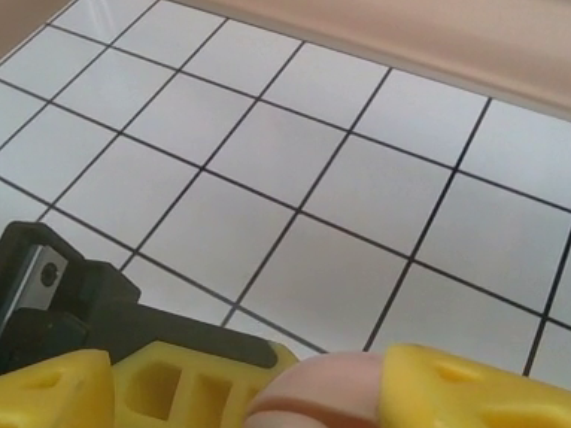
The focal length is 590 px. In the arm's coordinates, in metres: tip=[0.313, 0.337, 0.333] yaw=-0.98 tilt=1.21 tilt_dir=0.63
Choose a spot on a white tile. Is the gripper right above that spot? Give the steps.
White tile: at (495, 237)
Going straight down, the gripper lands at: (255, 404)
Error right in the image ≈ 0.167 m
Error up in the image ≈ 0.231 m
Image right, in the arm's axes = (cos(yaw), sin(yaw)) = (cos(-0.98), sin(-0.98)) = (0.557, -0.830)
Image up, in the arm's axes = (-sin(yaw), cos(yaw)) = (0.830, 0.557)
Move = error right * image right + error up * image up = 0.167 * (0.557, -0.830) + 0.231 * (0.830, 0.557) = (0.285, -0.010) m
Goal = tip + move = (0.313, 0.337) + (0.285, -0.010) = (0.598, 0.327) m
Length of the move = sqrt(0.285^2 + (-0.010)^2) = 0.285 m
Lined up (within 0.02 m)? 0.285 >= 0.02, so no
